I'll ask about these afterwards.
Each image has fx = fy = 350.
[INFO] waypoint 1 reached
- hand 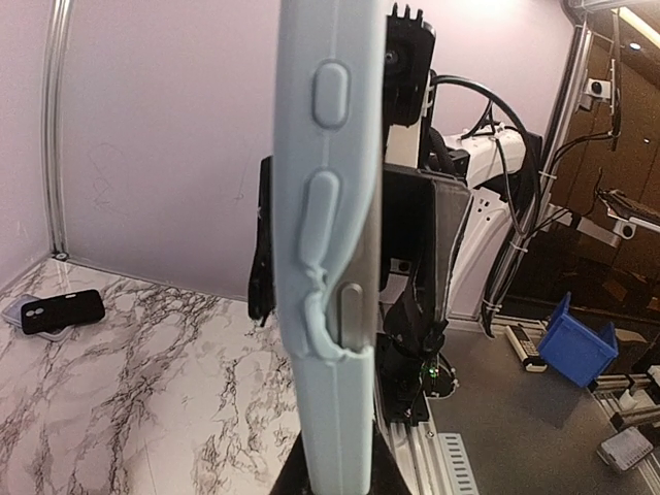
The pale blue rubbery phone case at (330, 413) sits 5.1 centimetres from the camera.
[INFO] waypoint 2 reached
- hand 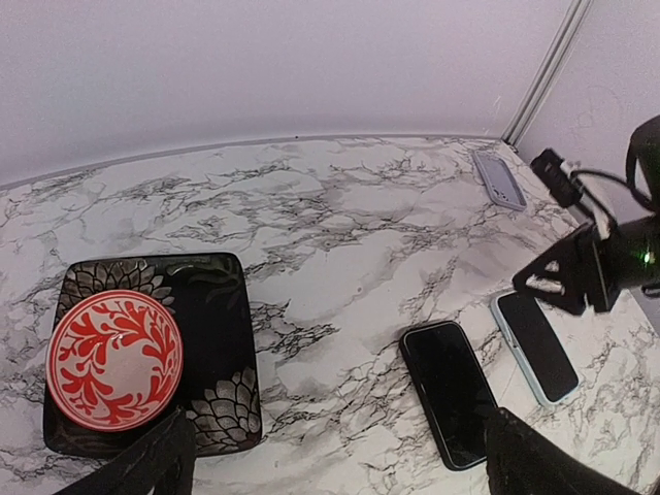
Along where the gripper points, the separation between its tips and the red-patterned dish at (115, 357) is 12.5 centimetres.
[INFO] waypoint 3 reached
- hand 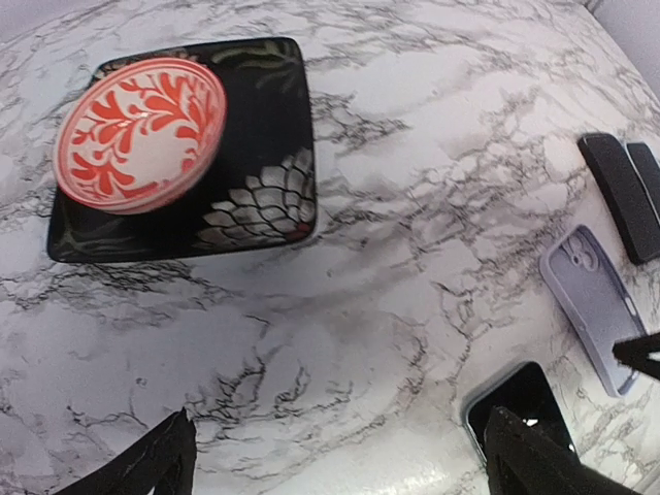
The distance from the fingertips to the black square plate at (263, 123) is 22.0 centimetres.
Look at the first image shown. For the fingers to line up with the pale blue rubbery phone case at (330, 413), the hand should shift 0.2 centimetres to the left.
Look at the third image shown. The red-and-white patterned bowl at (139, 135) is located 23.3 centimetres from the end effector's fingertips.
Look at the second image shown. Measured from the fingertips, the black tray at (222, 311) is 24.5 centimetres away.
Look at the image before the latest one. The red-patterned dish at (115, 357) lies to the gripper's left.
